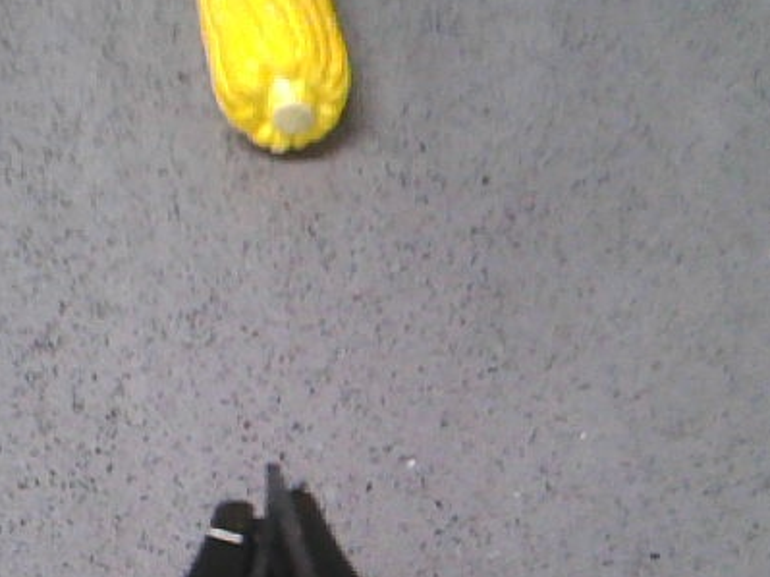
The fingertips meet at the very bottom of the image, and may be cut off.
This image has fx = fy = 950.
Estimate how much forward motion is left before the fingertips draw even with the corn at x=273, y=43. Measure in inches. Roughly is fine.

10

